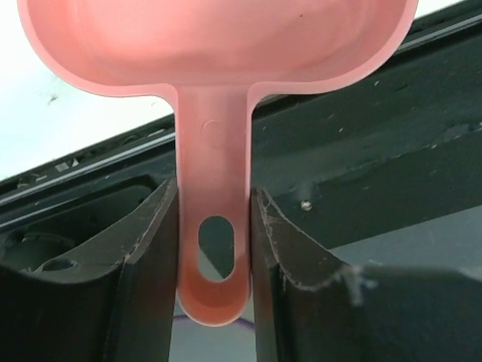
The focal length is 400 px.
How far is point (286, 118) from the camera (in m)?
0.23
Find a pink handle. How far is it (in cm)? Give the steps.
Location: (212, 114)
Edges: (213, 87), (213, 325)
Span in pixels = 325 - 87 = 238 px
Real span ≈ 8.1 cm
Distance = focal length × real span / span in pixels = 400 × 8.1 / 238 = 13.6 cm
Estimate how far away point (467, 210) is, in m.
0.28
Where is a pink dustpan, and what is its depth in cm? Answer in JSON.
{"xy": [212, 7], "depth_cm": 14.1}
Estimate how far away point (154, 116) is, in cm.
23.3
